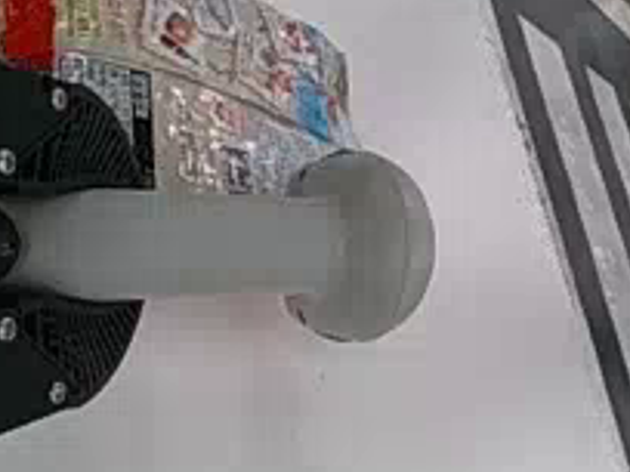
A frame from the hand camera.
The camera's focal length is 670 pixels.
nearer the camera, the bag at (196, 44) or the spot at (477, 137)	the bag at (196, 44)
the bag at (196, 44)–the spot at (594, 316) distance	284 cm
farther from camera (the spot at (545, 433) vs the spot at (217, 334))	the spot at (545, 433)
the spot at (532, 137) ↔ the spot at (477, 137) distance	252 cm
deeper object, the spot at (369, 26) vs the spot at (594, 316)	the spot at (594, 316)
